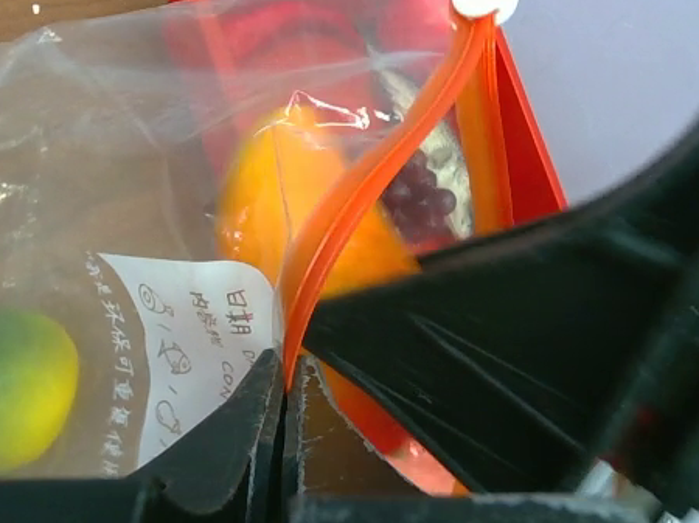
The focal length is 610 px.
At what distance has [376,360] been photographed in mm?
158

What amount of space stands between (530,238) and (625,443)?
0.162 ft

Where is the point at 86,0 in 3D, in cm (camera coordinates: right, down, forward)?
(-17.1, -16.9, 38.5)

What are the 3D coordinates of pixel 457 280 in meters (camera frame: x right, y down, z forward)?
(0.025, 0.004, 0.142)

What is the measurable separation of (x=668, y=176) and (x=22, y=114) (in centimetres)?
34.0

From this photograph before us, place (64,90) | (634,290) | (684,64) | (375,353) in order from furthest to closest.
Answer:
1. (684,64)
2. (64,90)
3. (375,353)
4. (634,290)

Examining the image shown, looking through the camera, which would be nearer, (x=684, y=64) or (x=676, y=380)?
(x=676, y=380)

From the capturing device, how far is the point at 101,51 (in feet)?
1.214

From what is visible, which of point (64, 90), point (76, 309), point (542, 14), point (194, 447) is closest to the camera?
point (194, 447)

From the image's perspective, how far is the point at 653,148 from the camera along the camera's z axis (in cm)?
54.0

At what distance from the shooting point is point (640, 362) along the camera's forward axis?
0.381 ft

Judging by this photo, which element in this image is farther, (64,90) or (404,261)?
(64,90)

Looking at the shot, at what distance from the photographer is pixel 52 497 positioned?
0.106 feet

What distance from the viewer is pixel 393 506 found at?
0.109ft

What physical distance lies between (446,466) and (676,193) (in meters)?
0.079

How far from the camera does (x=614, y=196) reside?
0.123 meters

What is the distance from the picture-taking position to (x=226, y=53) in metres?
0.371

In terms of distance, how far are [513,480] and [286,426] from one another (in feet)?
0.230

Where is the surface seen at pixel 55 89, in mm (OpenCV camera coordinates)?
(-175, -102, 351)

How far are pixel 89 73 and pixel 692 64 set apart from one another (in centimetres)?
45.8

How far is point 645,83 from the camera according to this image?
526mm

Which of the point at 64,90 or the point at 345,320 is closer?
the point at 345,320

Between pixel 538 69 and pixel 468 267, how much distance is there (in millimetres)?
508
